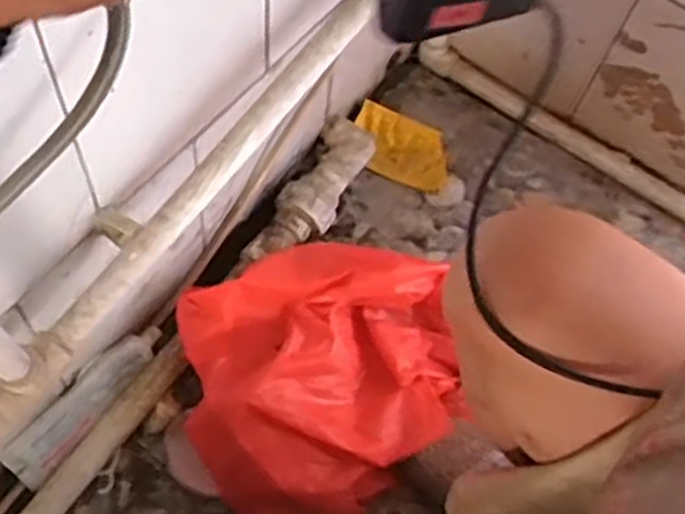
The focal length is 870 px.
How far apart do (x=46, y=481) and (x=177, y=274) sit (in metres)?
0.246

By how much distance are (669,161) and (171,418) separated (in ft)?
2.021

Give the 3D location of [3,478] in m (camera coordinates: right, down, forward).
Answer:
(-0.331, 0.217, 0.817)

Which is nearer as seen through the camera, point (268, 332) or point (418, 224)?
point (268, 332)

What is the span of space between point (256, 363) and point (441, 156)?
0.361m

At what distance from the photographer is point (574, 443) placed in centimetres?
51.8

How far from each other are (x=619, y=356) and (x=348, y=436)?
38.9 centimetres

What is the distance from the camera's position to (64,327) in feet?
2.057

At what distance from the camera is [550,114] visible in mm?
1057

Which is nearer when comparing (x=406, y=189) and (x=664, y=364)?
(x=664, y=364)

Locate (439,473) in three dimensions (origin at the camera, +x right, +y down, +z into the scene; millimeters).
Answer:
(92, 207, 844)

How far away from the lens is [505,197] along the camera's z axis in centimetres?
103.7

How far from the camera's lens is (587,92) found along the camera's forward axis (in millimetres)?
1009

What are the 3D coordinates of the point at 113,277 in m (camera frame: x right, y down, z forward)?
(-0.173, 0.015, 0.642)

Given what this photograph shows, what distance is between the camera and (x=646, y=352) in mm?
487

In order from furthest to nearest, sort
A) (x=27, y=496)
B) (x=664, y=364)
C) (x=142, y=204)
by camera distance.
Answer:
(x=27, y=496) → (x=142, y=204) → (x=664, y=364)

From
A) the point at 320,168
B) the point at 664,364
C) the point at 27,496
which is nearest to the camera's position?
the point at 664,364

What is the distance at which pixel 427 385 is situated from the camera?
875mm

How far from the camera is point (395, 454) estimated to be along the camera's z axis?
0.836 metres

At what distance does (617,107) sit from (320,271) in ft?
1.315

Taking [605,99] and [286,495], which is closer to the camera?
[286,495]

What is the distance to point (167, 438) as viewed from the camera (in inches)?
33.85

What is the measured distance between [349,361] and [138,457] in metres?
0.235
